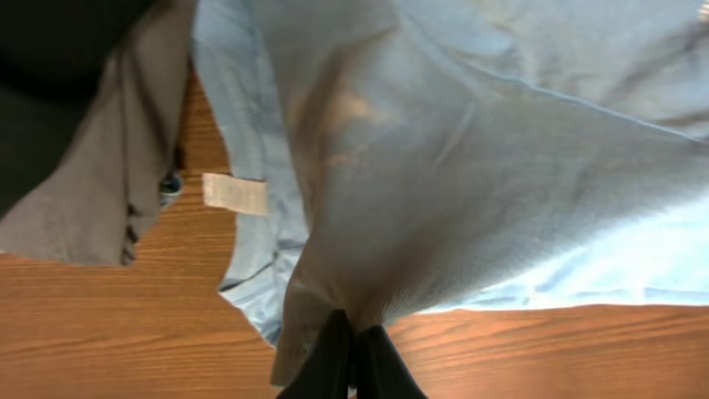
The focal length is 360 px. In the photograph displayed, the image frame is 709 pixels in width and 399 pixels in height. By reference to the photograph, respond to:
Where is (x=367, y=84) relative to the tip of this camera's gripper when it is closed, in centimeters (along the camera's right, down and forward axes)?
(0.7, -9.8, 10.6)

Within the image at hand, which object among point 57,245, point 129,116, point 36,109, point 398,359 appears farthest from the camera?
point 57,245

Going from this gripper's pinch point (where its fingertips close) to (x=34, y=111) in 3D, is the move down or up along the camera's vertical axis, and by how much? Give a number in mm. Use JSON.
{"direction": "up", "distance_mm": 65}

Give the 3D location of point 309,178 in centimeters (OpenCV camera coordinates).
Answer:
(-3.0, -1.4, 23.8)

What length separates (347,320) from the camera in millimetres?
87

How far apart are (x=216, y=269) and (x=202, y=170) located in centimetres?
8.9

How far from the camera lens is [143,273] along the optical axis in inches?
11.73

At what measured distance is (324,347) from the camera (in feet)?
0.234

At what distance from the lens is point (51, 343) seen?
0.345 m

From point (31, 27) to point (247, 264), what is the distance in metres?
0.199

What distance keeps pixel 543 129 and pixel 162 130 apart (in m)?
0.222

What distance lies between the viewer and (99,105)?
164 mm

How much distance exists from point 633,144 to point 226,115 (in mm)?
260

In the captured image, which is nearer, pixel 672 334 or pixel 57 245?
pixel 57 245

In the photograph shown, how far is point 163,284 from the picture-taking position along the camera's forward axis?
30.3 centimetres

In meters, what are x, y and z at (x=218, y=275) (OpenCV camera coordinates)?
(-0.113, 0.062, 0.296)

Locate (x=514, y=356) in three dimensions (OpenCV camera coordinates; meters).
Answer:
(0.147, 0.145, 0.331)

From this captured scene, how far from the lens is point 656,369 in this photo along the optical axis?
334 millimetres

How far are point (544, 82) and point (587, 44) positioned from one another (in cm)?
2.9

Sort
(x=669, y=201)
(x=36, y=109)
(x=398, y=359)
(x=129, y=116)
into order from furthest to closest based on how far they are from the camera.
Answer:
(x=669, y=201) → (x=129, y=116) → (x=36, y=109) → (x=398, y=359)

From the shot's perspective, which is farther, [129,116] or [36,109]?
[129,116]

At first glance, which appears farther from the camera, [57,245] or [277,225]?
[277,225]

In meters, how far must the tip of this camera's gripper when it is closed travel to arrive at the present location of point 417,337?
0.251

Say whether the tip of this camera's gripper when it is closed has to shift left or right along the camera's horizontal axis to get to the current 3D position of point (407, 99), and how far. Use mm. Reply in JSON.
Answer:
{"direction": "right", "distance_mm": 30}

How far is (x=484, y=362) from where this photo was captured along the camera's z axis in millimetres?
337

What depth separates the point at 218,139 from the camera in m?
0.241
